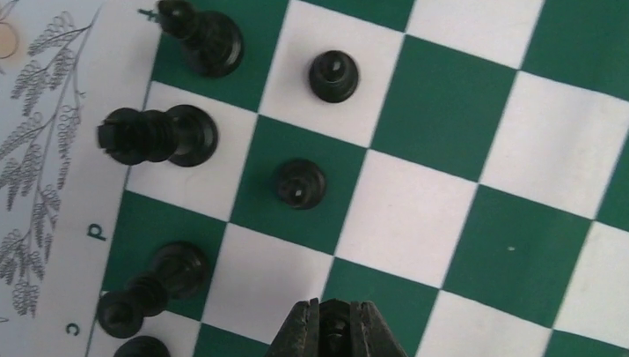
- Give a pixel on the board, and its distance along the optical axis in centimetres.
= x=515, y=195, 11.9 centimeters
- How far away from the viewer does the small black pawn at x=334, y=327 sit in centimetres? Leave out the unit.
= 9.3
